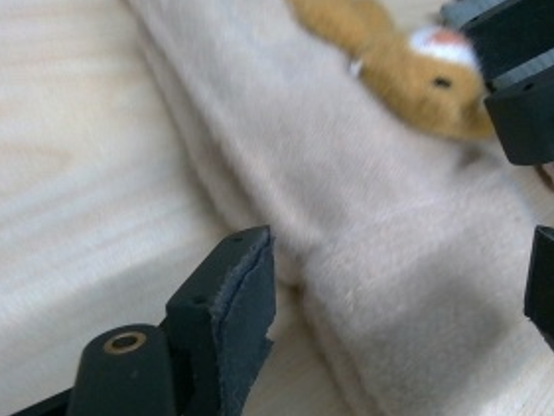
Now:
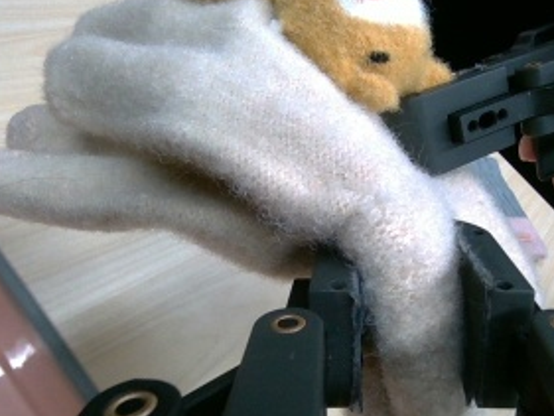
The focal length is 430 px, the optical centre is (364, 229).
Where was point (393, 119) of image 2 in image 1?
moved
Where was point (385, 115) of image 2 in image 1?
moved
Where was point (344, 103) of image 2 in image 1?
moved
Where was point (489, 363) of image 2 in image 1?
on the gripper
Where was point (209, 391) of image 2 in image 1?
on the gripper
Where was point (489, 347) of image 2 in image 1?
on the gripper
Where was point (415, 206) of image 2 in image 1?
moved
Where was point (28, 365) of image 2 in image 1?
out of view
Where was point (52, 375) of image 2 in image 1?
out of view
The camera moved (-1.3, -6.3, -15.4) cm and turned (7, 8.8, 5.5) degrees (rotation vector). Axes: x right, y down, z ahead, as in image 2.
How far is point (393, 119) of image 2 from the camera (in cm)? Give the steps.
Match in image 1: it moved, so can't triangulate
Estimated depth ≈ 12.3 cm
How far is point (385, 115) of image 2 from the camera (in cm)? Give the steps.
Match in image 1: it moved, so can't triangulate
Estimated depth ≈ 12.2 cm
